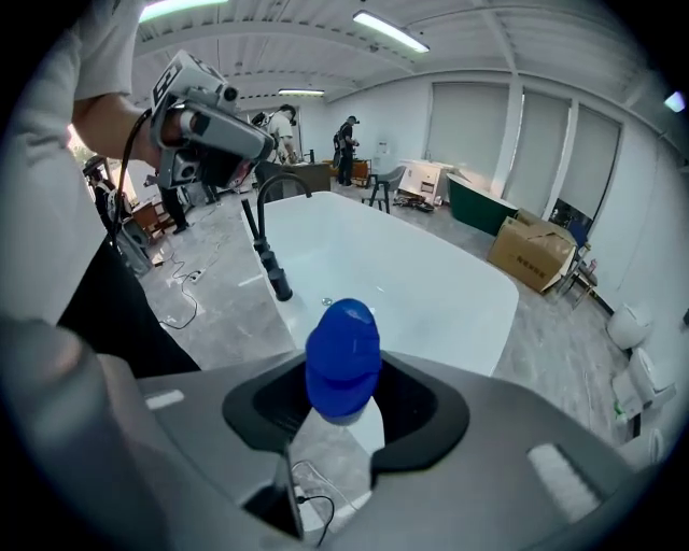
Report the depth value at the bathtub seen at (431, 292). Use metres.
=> Roughly 0.79 meters.
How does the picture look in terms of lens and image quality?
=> It's a wide fisheye view with dark corners and strongly curved edges.
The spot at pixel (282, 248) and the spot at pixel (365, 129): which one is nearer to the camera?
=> The spot at pixel (282, 248).
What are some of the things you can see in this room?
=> There's a white bathtub with a black faucet, a blue object in the gripper, a cardboard box, a dark green tub, a chair and several people.
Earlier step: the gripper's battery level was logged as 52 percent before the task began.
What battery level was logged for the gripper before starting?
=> The gripper's battery level was logged as 52 percent.
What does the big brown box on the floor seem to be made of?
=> Cardboard
